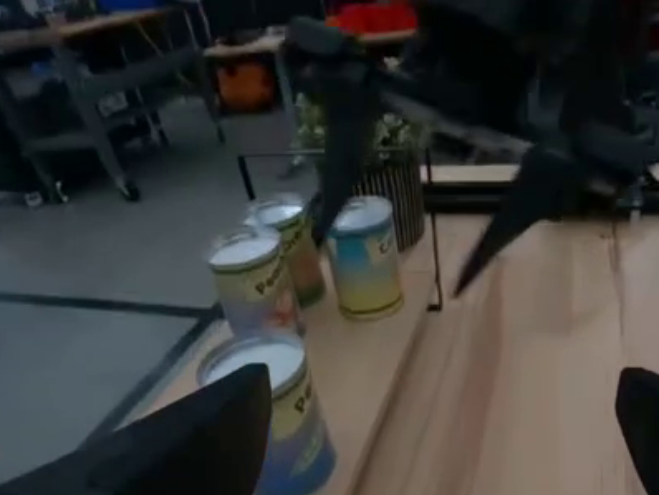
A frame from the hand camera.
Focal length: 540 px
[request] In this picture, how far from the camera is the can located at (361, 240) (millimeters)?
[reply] 464 mm
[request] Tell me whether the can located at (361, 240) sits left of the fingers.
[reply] yes
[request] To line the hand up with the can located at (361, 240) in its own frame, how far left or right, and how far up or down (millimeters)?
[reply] left 51 mm; down 53 mm
